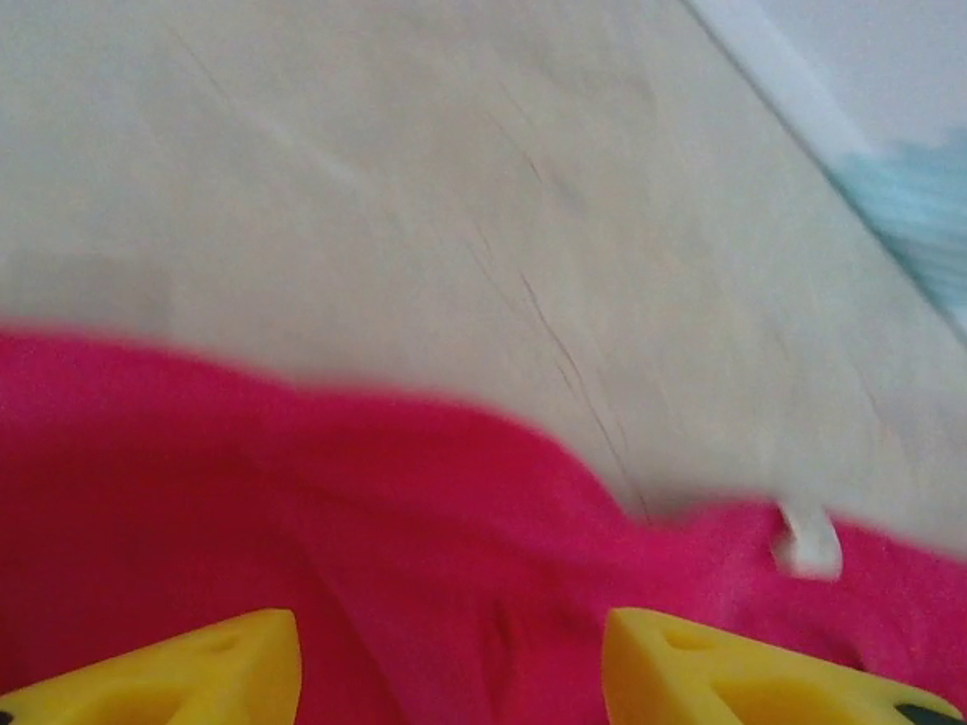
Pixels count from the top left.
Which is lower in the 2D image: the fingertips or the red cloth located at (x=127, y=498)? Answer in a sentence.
The fingertips are lower in the 2D image.
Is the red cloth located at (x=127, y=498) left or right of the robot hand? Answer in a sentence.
With respect to the fingers, the red cloth located at (x=127, y=498) is located on the left.
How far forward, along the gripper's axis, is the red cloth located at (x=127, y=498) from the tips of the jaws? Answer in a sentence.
The approach-axis offset between the TCP and the red cloth located at (x=127, y=498) is 1.4 centimeters.
